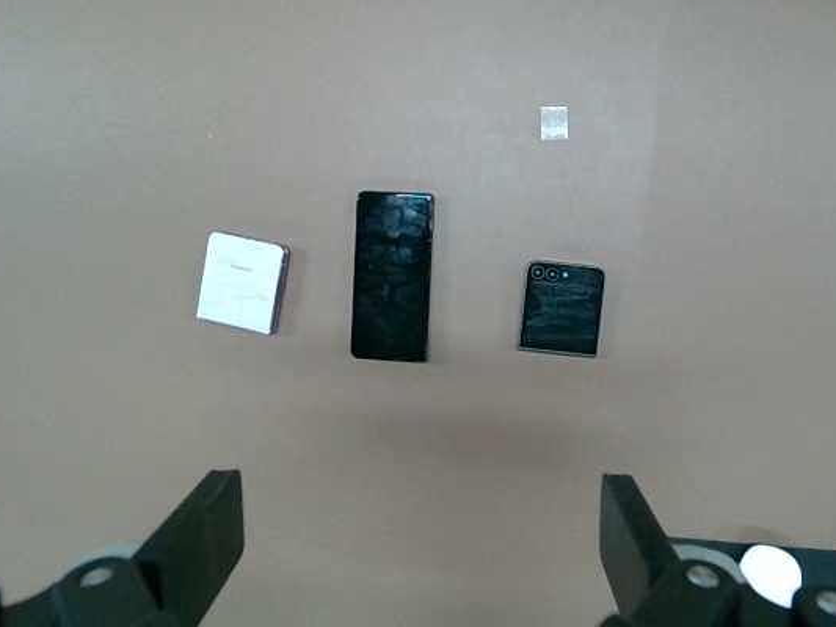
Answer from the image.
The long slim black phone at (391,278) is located 16.1 in from the end effector's fingertips.
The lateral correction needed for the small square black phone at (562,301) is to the right.
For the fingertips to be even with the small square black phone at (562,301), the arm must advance 15.4 in.
